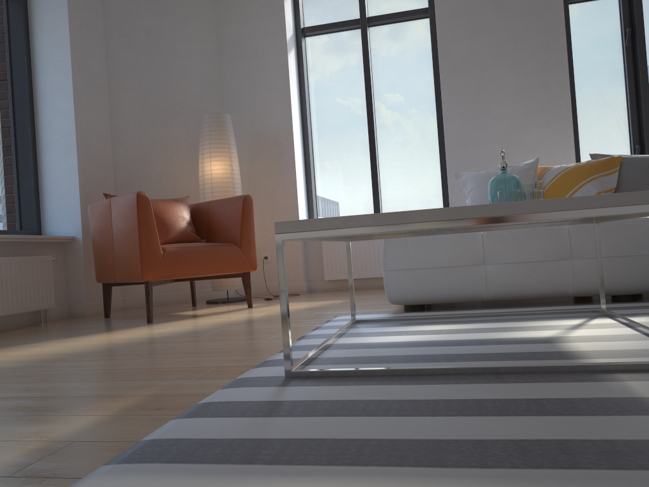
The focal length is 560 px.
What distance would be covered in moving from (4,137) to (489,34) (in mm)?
3838

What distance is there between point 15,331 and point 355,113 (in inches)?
133

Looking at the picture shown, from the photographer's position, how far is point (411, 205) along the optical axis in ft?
17.1

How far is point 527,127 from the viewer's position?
4.54 meters

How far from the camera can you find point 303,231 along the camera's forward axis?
1543mm

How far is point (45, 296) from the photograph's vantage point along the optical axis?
149 inches

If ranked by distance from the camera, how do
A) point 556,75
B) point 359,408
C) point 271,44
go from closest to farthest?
point 359,408, point 556,75, point 271,44

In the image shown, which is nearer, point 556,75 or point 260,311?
point 260,311

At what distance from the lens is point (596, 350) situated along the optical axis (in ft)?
5.33

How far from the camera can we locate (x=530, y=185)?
215 centimetres

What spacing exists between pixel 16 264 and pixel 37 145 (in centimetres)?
111

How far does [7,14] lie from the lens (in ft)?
13.8

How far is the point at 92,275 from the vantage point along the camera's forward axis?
166 inches

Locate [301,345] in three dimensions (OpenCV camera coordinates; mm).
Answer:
(-86, 379, 2079)

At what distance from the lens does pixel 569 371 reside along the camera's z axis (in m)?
1.39

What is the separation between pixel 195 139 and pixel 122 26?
1.08 meters

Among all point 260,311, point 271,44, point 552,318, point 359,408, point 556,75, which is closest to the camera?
point 359,408

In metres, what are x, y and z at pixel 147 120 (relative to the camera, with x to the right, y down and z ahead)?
(-1.49, -1.04, 4.76)

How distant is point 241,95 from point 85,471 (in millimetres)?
4468

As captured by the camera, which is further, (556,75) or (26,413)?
(556,75)

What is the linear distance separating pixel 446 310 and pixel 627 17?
3.47 metres

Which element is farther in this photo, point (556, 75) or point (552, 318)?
point (556, 75)

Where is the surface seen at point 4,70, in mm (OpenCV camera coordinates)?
(-2351, -1270, 4133)
